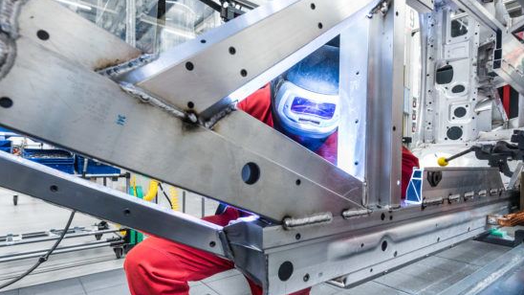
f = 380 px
| distance from camera to the welder | 1042 mm |
| point <192, 79> z distance from camera | 671 mm |
| point <98, 125> depth (from camera) | 598 mm |
